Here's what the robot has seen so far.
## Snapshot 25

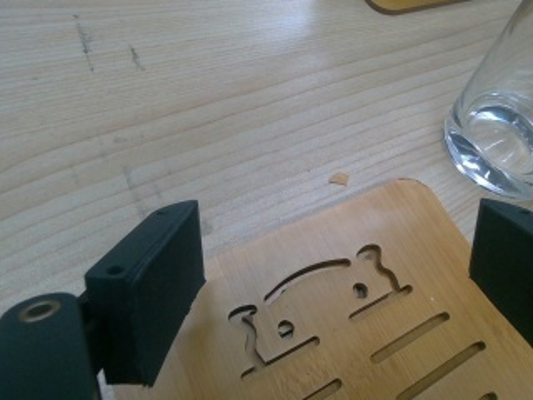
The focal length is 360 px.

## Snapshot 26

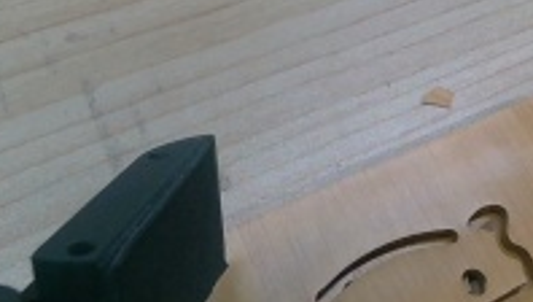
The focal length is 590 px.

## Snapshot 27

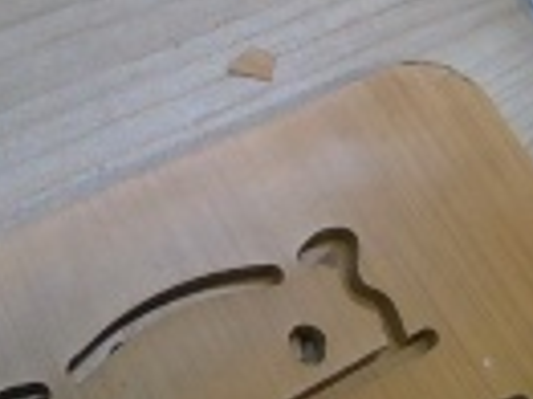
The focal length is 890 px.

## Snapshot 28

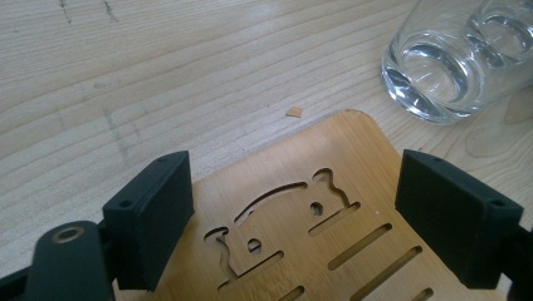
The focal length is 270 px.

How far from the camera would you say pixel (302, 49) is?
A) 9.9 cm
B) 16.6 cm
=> B) 16.6 cm
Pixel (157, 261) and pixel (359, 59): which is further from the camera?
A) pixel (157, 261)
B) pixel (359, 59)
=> B) pixel (359, 59)
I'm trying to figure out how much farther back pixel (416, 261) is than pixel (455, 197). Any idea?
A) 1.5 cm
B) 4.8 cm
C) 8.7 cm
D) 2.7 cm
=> B) 4.8 cm
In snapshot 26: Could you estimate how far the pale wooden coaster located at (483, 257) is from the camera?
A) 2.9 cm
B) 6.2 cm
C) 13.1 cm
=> C) 13.1 cm
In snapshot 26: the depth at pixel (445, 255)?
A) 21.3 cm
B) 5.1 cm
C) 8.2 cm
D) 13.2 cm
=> D) 13.2 cm
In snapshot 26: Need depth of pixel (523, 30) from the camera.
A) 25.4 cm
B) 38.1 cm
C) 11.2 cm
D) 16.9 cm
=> D) 16.9 cm
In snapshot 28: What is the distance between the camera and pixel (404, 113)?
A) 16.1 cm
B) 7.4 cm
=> A) 16.1 cm
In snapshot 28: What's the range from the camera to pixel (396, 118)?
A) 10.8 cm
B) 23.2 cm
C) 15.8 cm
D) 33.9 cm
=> C) 15.8 cm
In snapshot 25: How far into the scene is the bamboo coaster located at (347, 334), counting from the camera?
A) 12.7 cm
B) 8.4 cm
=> A) 12.7 cm
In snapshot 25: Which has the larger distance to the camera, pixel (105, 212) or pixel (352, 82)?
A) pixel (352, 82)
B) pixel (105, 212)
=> A) pixel (352, 82)
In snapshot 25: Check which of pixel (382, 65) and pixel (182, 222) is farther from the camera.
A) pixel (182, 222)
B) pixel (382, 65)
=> B) pixel (382, 65)
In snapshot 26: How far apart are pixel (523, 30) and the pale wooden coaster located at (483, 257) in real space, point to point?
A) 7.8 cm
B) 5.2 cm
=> A) 7.8 cm
